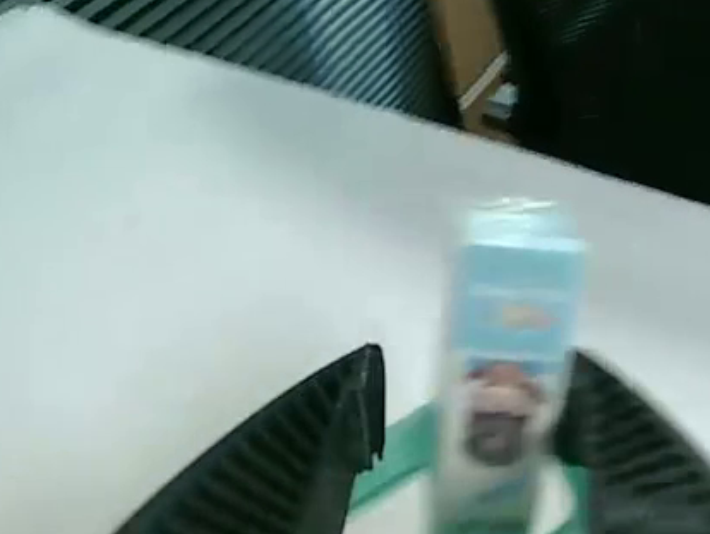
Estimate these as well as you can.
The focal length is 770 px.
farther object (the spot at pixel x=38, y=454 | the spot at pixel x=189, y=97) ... the spot at pixel x=189, y=97
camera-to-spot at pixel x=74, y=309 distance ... 407 mm
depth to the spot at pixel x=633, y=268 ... 373 mm
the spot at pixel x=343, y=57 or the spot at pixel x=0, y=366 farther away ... the spot at pixel x=343, y=57
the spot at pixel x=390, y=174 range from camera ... 427 mm
